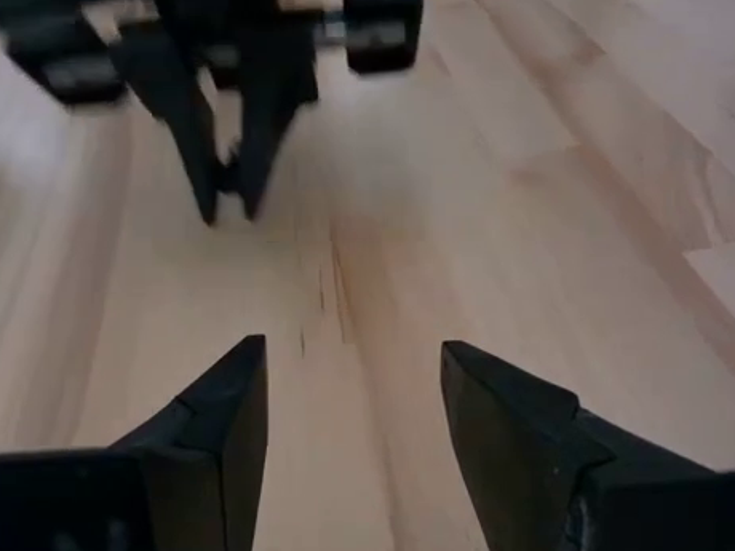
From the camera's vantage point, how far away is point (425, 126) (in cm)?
28.9

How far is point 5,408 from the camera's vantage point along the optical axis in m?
0.198

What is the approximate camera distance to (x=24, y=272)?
0.248 meters

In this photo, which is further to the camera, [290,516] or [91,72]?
[91,72]

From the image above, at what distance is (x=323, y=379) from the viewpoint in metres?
0.193

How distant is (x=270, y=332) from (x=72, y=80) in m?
0.161

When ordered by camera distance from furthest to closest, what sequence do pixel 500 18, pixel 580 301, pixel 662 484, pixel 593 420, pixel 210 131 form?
pixel 500 18
pixel 210 131
pixel 580 301
pixel 593 420
pixel 662 484

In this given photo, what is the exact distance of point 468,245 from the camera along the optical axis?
22.9 cm

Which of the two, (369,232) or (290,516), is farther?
(369,232)

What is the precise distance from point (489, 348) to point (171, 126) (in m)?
0.159

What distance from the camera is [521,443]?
77mm

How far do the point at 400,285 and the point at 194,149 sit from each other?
10.5 centimetres

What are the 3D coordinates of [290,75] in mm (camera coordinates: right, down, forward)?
(-35, -88, 226)

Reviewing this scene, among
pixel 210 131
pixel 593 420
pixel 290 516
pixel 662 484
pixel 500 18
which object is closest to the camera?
pixel 662 484

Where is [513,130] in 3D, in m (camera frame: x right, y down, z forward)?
(0.077, -0.077, 0.280)

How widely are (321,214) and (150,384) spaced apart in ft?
0.361

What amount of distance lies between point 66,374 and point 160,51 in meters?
0.141

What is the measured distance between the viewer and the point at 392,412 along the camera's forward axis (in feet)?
0.597

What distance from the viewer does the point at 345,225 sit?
245 mm

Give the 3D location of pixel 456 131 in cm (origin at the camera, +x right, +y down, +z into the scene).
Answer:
(4.7, -7.8, 28.4)

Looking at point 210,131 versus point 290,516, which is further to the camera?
point 210,131

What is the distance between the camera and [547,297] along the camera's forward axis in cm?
20.8

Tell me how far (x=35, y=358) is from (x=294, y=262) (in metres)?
0.119
